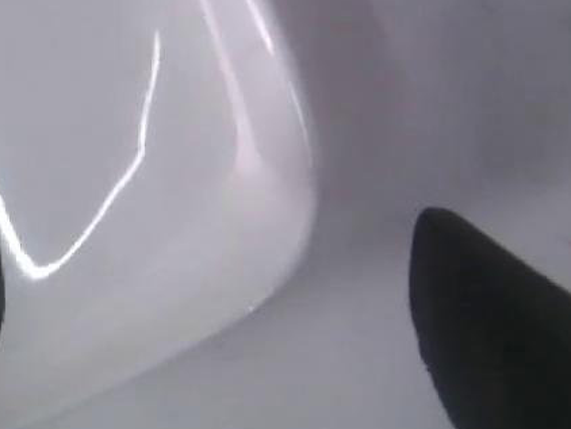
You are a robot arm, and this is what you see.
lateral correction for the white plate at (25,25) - 0.05 m left
